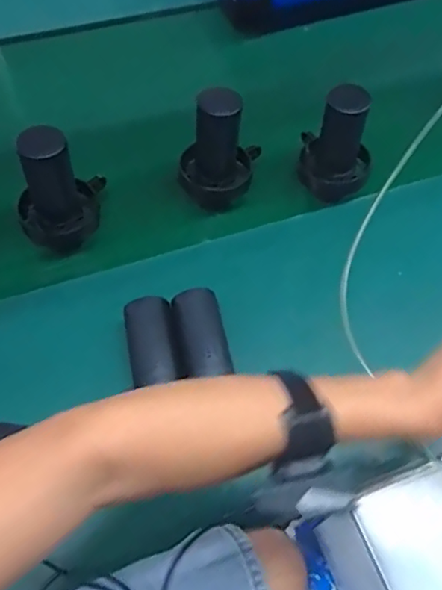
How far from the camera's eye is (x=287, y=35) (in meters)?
0.998

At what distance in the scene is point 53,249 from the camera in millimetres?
722

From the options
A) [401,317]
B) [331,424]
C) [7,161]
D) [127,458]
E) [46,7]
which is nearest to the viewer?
[127,458]

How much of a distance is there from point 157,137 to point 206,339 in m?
0.312

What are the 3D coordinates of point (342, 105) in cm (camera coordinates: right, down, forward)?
(14.9, -23.3, 66.7)

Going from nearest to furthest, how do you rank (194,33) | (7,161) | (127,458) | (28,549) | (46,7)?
(28,549)
(127,458)
(7,161)
(194,33)
(46,7)

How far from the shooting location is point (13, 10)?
1191 mm

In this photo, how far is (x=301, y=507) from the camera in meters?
0.382

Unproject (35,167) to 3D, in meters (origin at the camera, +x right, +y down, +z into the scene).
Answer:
(-0.206, -0.142, 0.611)

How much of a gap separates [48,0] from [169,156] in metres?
0.670

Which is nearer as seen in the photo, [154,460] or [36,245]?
[154,460]

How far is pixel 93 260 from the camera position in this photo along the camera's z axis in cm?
73.0

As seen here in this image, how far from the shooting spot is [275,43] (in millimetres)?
1000

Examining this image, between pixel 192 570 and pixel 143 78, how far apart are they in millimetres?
874

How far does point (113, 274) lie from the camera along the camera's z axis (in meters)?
0.697

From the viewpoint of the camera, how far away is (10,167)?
31.00 inches

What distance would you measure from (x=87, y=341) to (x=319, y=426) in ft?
1.210

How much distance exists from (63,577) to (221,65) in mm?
850

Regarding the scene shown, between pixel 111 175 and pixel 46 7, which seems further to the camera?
pixel 46 7

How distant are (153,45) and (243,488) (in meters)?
0.818

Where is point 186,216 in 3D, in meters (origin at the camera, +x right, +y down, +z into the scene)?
(-0.048, -0.110, 0.768)

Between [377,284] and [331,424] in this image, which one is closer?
[331,424]

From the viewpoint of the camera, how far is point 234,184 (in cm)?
73.7
